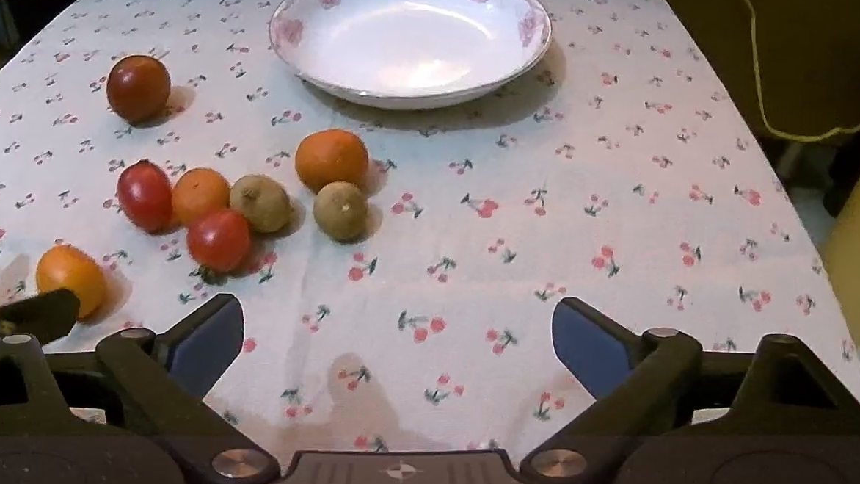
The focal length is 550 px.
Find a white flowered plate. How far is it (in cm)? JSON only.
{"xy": [377, 33], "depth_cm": 37.9}
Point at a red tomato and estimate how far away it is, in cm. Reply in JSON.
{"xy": [144, 189], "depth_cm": 24.5}
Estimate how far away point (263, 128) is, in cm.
31.8
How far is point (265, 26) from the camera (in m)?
0.403
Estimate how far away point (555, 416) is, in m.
0.187
